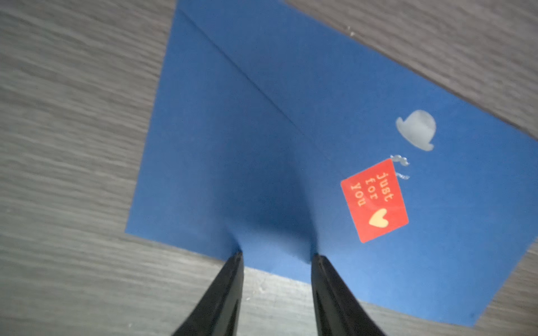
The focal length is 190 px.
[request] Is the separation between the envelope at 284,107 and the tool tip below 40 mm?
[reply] No.
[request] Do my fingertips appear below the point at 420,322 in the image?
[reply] No.
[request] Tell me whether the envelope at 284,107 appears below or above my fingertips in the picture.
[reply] Above.
